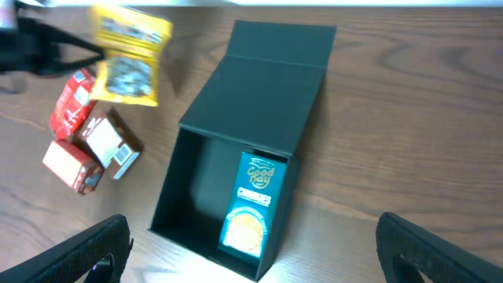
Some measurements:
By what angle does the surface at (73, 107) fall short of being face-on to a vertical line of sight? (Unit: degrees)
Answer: 9
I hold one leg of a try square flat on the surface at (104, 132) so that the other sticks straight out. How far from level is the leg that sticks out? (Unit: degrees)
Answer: 88
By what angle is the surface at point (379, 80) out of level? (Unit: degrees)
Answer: 0
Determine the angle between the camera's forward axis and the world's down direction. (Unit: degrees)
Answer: 22
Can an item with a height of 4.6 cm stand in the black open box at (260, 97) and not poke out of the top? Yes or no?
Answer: Yes.
